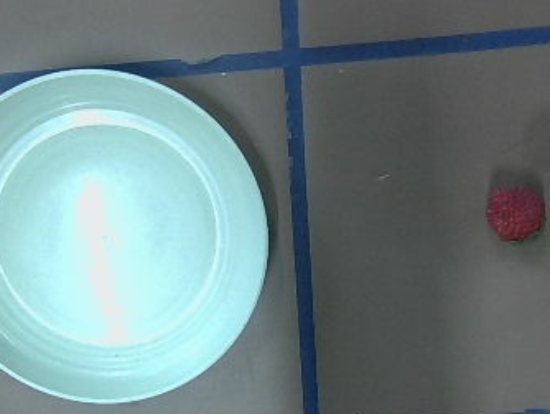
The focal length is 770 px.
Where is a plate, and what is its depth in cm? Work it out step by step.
Pixel: (97, 226)
Opposite edges: (98, 70), (98, 401)
Apparent size = 401 - 70 = 331 px
True size: about 19.7 cm
Depth = focal length * true size / apparent size = 770 * 19.7 / 331 = 45.8 cm
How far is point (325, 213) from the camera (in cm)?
46.7
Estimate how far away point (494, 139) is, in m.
0.46
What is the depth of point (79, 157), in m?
0.45
